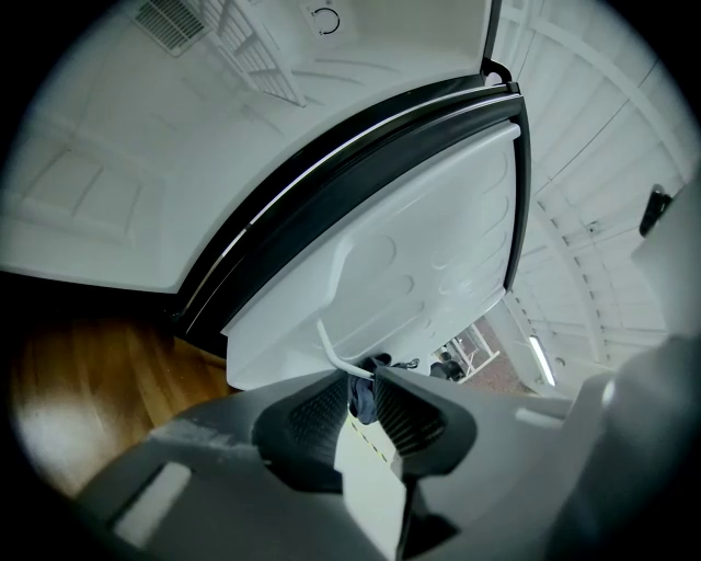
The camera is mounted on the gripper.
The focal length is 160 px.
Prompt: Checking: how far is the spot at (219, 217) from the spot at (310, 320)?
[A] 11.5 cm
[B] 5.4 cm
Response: A

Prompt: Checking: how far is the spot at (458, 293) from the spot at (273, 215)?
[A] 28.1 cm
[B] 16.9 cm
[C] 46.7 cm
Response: A

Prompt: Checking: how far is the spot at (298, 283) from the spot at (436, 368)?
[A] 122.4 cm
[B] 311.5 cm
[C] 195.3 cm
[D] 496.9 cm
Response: C

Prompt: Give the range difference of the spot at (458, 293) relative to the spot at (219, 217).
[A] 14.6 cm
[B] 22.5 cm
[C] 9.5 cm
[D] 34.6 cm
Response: A

